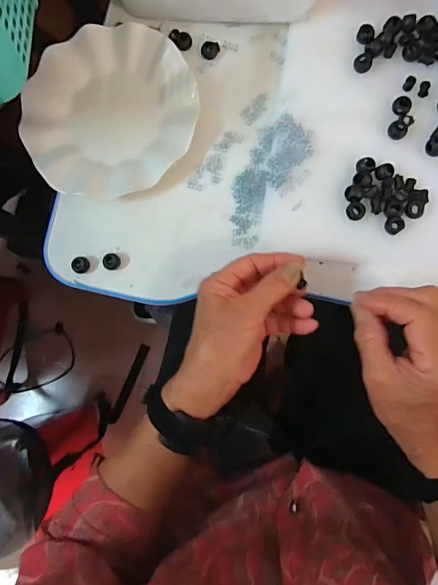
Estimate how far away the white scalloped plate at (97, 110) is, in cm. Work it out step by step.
Endpoints: (21, 110), (199, 110)
Physical size ≈ 18.6 cm
Size in the image = 199 − 21 = 178 px
Focal length ≈ 410 px
Depth = focal length × physical size ÷ size in the image = 410 × 18.6 ÷ 178 = 42.8 cm
